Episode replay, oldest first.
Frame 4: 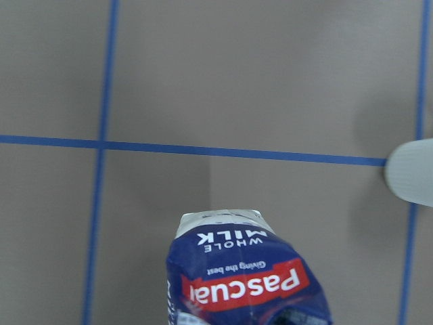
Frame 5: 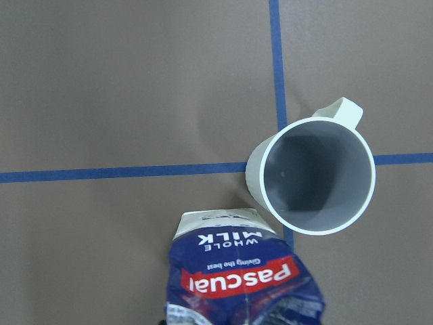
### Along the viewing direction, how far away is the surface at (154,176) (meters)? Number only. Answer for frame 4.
0.395

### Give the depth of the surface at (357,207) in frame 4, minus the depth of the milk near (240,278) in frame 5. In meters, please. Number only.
0.216

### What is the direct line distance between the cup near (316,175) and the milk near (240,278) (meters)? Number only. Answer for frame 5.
0.156

